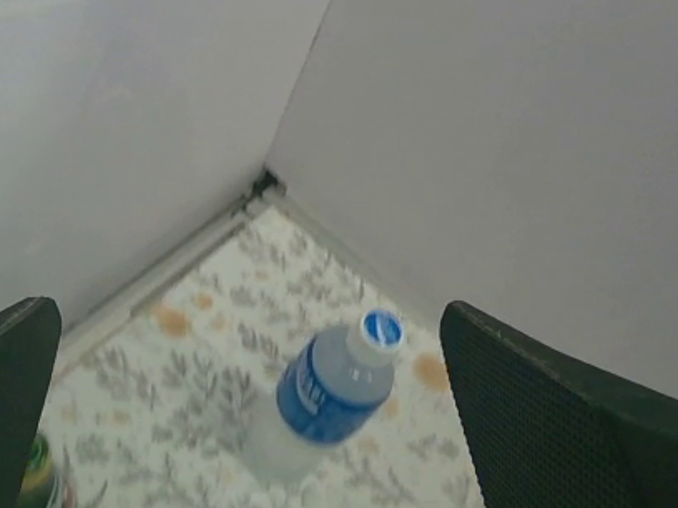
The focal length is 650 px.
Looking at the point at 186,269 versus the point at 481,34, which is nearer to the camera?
the point at 481,34

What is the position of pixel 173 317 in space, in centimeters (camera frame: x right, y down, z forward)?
(-15.1, 5.8, 58.3)

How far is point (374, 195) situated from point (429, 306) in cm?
13.1

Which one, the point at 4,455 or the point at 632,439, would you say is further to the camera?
the point at 4,455

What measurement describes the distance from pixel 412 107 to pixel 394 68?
39 millimetres

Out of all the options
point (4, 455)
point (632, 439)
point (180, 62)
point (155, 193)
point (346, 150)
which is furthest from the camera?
point (346, 150)

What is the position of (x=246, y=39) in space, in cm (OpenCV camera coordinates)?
(-7.0, -16.4, 48.9)

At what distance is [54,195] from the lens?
0.401 metres

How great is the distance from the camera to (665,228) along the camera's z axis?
0.553 m

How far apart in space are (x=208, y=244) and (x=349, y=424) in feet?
0.972

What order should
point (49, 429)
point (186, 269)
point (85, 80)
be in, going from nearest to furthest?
1. point (85, 80)
2. point (49, 429)
3. point (186, 269)

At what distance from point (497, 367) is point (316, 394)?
31.1 centimetres

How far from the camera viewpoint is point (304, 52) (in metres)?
0.616

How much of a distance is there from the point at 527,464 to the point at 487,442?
0.70 inches

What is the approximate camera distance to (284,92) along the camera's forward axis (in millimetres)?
642

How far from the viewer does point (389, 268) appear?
719 mm

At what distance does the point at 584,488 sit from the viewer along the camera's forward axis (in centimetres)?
9.2

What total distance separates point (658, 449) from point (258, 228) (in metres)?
0.623

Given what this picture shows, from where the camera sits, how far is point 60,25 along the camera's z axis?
1.000 ft

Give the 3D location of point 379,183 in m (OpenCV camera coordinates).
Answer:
(0.040, -0.072, 0.673)

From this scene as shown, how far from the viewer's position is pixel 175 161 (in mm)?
527

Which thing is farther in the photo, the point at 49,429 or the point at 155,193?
the point at 155,193

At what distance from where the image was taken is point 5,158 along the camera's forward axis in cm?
33.7
